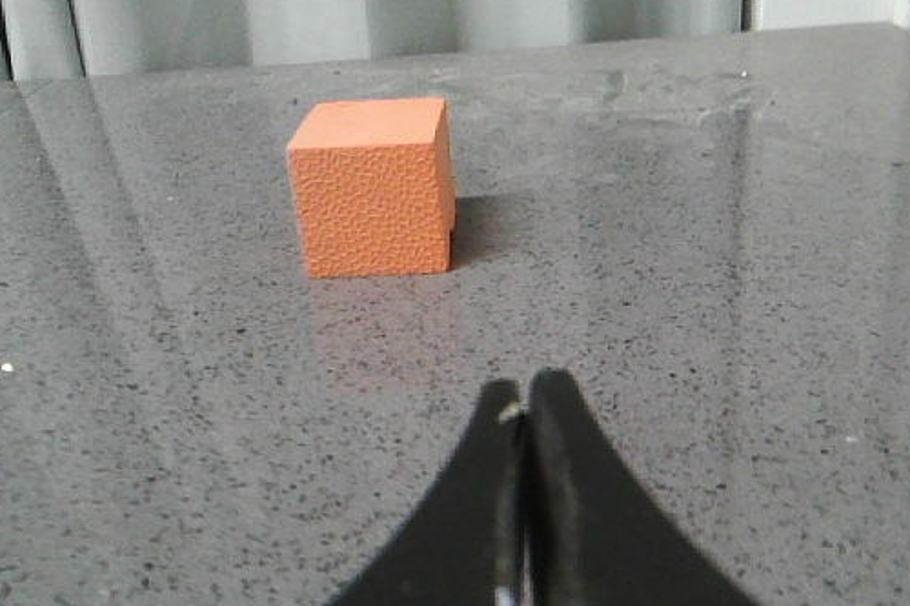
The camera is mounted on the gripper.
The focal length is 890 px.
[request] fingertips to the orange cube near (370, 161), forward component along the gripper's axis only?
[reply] 24.4 cm
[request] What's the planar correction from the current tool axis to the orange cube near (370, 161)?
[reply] left 6.6 cm / down 4.1 cm
